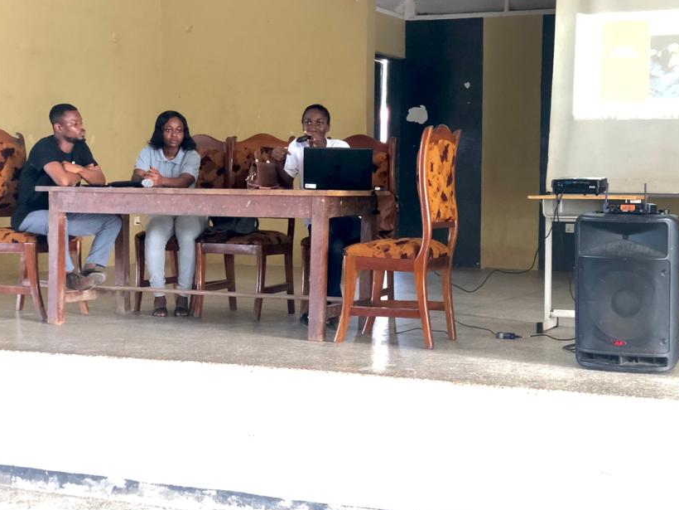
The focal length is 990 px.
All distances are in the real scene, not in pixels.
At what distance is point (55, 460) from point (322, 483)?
1.11 m

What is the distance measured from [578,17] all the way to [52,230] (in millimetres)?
3159

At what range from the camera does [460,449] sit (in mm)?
3289

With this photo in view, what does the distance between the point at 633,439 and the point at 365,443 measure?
35.5 inches

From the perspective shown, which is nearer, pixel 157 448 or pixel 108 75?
pixel 157 448

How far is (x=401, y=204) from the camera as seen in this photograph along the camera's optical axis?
32.0 feet

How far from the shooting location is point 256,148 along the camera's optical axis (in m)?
5.37

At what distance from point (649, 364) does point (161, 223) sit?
8.41ft

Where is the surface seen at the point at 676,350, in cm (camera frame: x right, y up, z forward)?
(120, -34, 348)

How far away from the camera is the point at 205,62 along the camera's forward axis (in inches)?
335

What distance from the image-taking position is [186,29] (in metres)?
8.55

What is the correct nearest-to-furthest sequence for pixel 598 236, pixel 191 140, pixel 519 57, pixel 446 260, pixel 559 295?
pixel 598 236 → pixel 446 260 → pixel 191 140 → pixel 559 295 → pixel 519 57

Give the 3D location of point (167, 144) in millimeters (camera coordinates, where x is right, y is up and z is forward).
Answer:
(-885, 567, 5126)

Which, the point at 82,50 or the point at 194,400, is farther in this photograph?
the point at 82,50

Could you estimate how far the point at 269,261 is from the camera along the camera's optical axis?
27.5ft

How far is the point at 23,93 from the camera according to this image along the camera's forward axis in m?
7.27

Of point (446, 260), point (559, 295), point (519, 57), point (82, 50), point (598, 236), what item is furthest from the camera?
point (519, 57)

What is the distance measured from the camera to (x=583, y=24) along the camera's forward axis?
5633 mm

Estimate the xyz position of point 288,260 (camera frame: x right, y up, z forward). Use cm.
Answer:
(-27, -3, 532)

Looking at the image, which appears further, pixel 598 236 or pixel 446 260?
pixel 446 260

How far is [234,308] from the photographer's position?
5.29 metres

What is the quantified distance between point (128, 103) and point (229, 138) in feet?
10.3

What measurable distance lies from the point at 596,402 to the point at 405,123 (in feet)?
22.5
